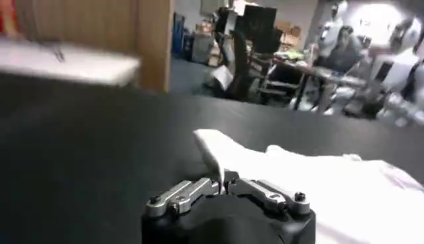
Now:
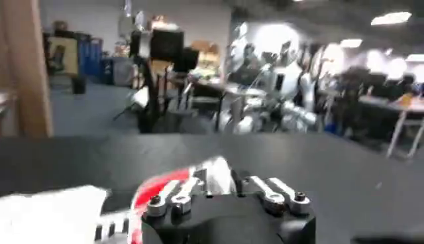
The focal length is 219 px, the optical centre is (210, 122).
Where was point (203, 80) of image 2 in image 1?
[290, 62]
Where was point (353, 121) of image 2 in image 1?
out of view
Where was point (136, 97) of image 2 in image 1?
[214, 74]
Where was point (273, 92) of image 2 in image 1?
[374, 82]
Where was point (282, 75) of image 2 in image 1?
[391, 64]
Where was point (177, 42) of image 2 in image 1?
[268, 19]
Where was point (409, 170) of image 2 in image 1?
out of view
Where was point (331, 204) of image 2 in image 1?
out of view
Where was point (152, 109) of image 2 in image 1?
[237, 84]
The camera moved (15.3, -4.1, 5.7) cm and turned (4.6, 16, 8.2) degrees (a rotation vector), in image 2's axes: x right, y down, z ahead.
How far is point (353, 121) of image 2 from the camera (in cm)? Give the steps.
Same point in image 1: out of view, so can't triangulate
Depth by eye: about 328.9 cm
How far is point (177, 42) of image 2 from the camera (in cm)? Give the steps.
Same point in image 1: (268, 19)
Lens distortion: small
Corrected for the turn = (268, 19) rotated by (-4.6, -16, -8.2) degrees = (192, 39)
Shift in x = 192 - 177 = 15 px
Pixels from centre = 192 - 210 = -18 px
Depth = (focal length * move right - pixels from centre * move ahead) / shift = (219 * 15.3 - (-18) * 5.7) / 15 = (3350.7 - (-102.6)) / 15 = 3453.3 / 15 = 230.2 cm
